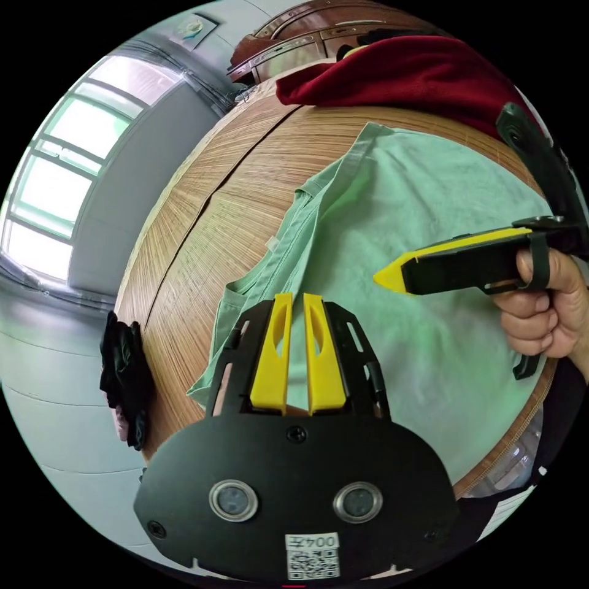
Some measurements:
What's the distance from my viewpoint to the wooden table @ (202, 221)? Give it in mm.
436 millimeters
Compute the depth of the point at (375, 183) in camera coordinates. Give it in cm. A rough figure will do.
22 centimeters
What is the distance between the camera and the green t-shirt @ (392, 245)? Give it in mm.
193 millimeters
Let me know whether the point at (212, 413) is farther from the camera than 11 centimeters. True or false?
False
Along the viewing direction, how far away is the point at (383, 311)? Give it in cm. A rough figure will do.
19 centimeters
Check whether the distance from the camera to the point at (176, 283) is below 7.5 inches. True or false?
False
